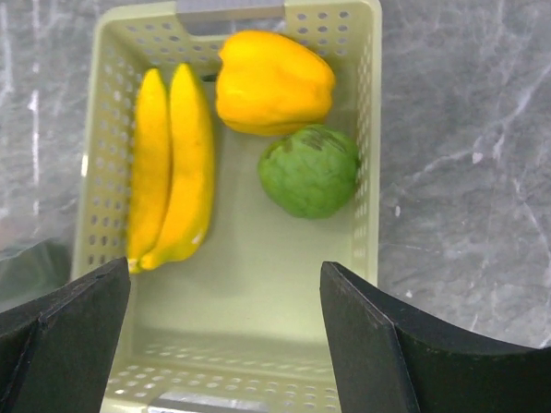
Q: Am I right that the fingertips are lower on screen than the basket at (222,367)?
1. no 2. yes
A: 1
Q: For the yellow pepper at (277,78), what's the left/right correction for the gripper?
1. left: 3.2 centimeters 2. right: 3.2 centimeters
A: 2
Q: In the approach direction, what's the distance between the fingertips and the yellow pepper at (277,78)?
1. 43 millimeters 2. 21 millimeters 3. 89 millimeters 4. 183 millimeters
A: 4
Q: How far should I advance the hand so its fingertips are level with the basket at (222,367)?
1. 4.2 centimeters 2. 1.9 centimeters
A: 1
